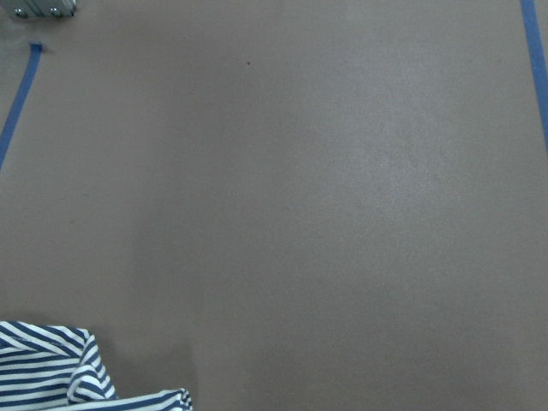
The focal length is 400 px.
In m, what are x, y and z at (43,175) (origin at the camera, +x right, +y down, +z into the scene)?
(-0.173, -0.021, 0.295)

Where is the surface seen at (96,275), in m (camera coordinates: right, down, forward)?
(-0.119, 0.047, 0.264)

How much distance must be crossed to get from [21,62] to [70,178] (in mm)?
130

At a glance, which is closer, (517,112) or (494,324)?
(494,324)

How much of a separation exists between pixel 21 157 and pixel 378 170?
10.55 inches

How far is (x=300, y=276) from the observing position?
25.1cm

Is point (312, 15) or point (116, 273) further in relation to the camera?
point (312, 15)

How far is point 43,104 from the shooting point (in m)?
0.32

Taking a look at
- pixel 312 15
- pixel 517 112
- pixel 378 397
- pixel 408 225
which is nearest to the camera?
pixel 378 397

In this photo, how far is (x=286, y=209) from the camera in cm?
26.8

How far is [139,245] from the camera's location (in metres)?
0.27

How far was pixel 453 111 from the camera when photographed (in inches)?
11.13

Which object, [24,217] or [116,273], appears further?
[24,217]

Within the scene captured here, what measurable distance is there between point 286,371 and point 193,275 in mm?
83

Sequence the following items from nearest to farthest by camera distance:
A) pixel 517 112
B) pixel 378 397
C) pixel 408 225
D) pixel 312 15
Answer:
pixel 378 397, pixel 408 225, pixel 517 112, pixel 312 15

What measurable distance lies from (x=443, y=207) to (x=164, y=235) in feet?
0.61

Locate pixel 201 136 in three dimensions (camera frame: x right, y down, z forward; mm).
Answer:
(-55, -50, 295)

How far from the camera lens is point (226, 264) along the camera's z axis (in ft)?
0.85

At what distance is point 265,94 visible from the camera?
303 mm

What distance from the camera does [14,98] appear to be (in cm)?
32.5

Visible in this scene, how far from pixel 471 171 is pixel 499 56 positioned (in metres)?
0.10

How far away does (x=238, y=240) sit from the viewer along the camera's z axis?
0.26 metres

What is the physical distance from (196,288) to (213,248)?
1.10 inches
